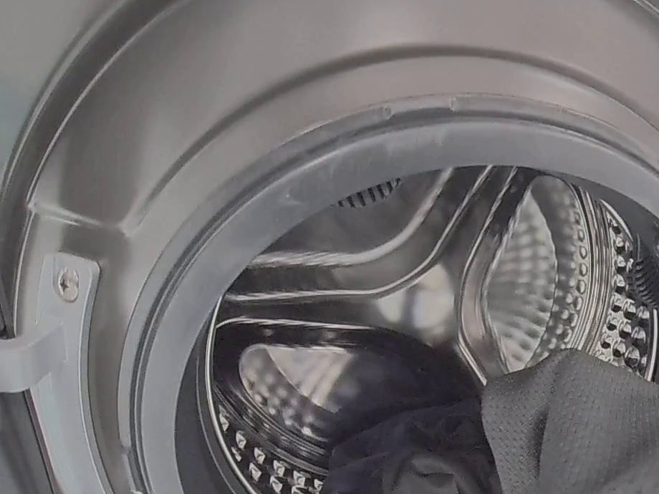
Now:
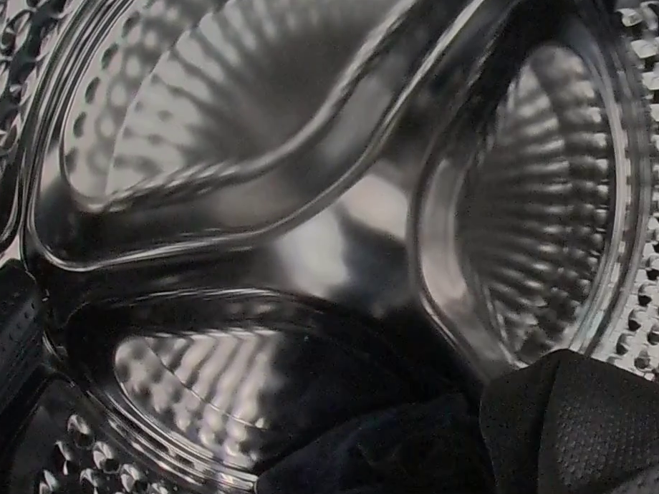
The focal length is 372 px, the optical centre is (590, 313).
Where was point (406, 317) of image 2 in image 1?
[447, 349]
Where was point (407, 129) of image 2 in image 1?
[453, 243]
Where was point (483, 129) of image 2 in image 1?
[498, 238]
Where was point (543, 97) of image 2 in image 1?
[537, 213]
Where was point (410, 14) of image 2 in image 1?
[456, 170]
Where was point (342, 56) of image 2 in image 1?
[417, 196]
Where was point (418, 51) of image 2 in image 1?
[461, 194]
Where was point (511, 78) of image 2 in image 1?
[516, 204]
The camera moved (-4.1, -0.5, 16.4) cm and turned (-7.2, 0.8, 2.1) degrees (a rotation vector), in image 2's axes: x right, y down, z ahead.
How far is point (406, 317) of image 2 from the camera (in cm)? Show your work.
In image 1: (447, 349)
Lens distortion: too large to triangulate
Depth ≈ 25.8 cm
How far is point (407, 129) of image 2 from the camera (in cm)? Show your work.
In image 1: (453, 243)
Lens distortion: too large to triangulate
Depth ≈ 20.1 cm
